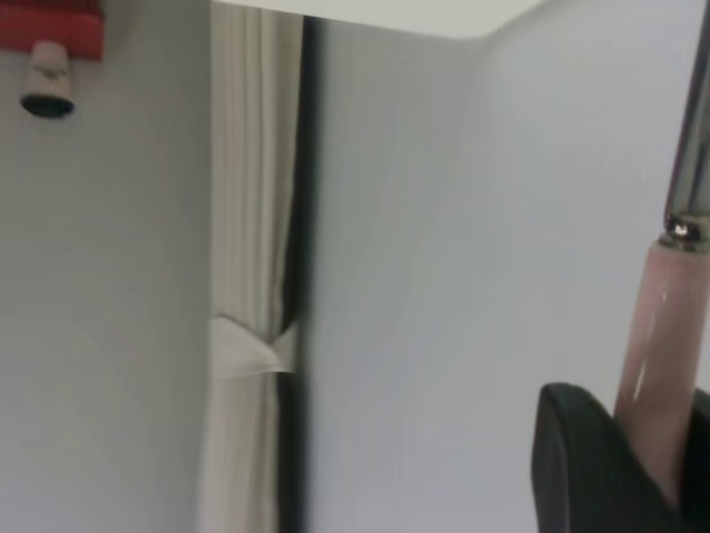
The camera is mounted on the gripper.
Input: What is the depth value of the pale curtain seen at (253, 278) in centimetres? Round it. Answer in a sentence.
Output: In camera coordinates, the pale curtain seen at (253, 278) has a depth of 121cm.
Input: What distance separates the point at (255, 465) from the camera in centimetres? Round it. Answer in a sentence.
Output: The picture puts the point at (255, 465) at a depth of 122cm.
Input: Which sits further from the lens, the point at (133, 404) or the point at (515, 149)? Answer in a sentence.
Output: Checking the point at (515, 149) against the point at (133, 404), the farther from the camera turns out to be the point at (133, 404).
Input: Seen from the camera, which is farther off, the point at (411, 253) or the point at (620, 469)? Answer in a sentence.
Output: Out of the point at (411, 253) and the point at (620, 469), the one further from the camera is the point at (411, 253).
